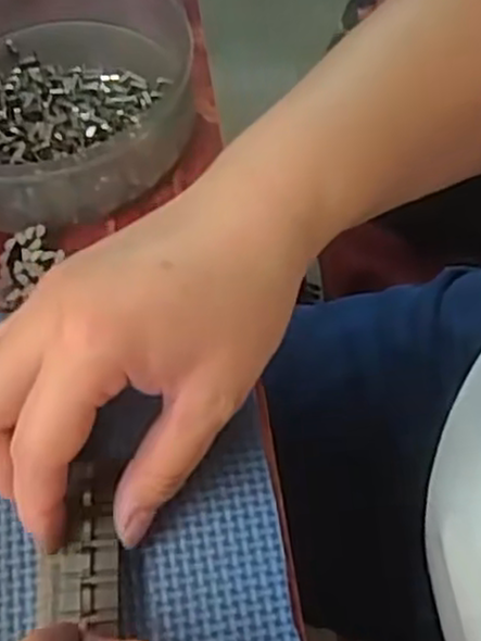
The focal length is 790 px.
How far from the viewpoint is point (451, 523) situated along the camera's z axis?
34.4 cm

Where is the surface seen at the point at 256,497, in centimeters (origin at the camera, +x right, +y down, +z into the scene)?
(0.6, 6.2, 28.4)

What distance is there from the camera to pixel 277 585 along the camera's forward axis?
271 millimetres

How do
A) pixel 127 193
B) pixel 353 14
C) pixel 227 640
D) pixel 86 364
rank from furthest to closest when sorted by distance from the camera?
pixel 353 14
pixel 127 193
pixel 227 640
pixel 86 364

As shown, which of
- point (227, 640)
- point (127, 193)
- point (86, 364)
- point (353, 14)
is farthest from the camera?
point (353, 14)

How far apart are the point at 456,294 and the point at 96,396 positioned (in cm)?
28.9

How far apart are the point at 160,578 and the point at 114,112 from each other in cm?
21.2

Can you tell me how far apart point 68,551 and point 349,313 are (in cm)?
24.7

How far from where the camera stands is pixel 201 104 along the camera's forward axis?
38.0 cm

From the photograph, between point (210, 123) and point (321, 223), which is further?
point (210, 123)

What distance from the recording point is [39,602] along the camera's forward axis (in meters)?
0.271

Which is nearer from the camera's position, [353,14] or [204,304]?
[204,304]

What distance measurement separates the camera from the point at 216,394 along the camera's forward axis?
0.830ft

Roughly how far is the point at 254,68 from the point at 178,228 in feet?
5.126

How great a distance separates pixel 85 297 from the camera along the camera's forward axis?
235 mm

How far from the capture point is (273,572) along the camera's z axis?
0.895ft

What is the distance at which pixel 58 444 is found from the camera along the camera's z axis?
0.785 ft

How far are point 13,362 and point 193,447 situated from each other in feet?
0.205

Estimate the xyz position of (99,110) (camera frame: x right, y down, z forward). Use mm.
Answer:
(-68, -101, 374)

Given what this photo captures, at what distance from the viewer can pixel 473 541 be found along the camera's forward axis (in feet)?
1.085

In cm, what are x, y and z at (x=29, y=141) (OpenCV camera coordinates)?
(-9.8, -8.3, 36.5)

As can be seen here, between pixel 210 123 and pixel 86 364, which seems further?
pixel 210 123

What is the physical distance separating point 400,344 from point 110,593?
0.758 ft
